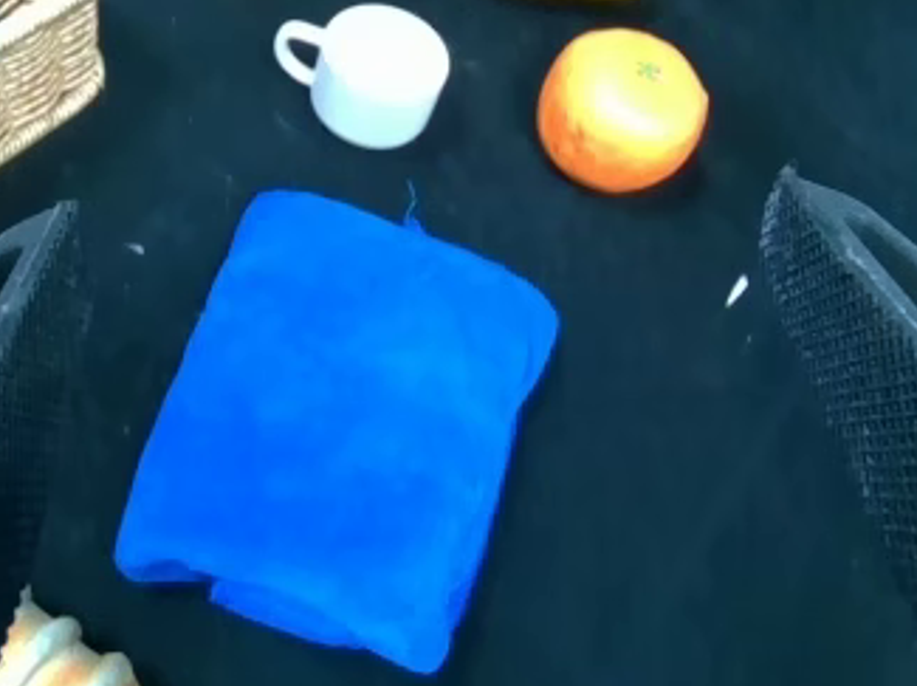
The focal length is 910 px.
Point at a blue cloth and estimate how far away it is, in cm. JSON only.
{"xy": [317, 489], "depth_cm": 28.0}
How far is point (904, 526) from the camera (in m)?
0.096
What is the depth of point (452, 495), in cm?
29.2
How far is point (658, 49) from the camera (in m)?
0.408
